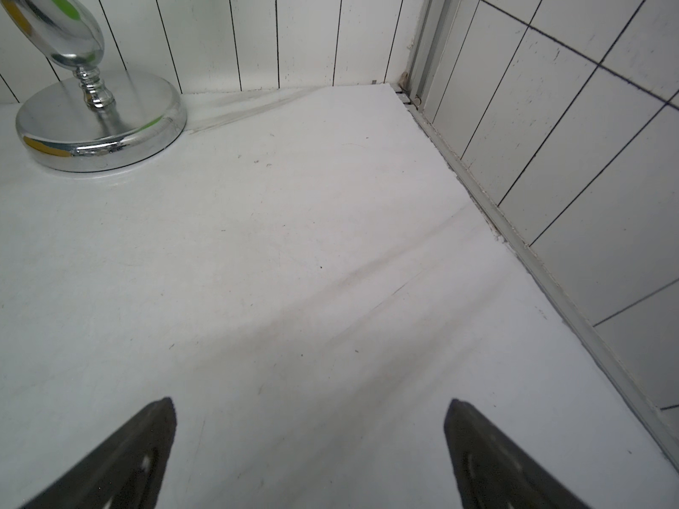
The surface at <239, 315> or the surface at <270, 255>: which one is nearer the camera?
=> The surface at <239, 315>.
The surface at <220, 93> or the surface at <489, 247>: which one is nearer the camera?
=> The surface at <489, 247>.
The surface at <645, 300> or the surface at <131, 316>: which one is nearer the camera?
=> The surface at <131, 316>.
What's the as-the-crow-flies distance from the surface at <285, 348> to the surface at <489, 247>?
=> About 18.5 cm.
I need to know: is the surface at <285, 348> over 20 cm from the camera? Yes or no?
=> No.
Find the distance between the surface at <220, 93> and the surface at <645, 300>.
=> About 46.3 cm.
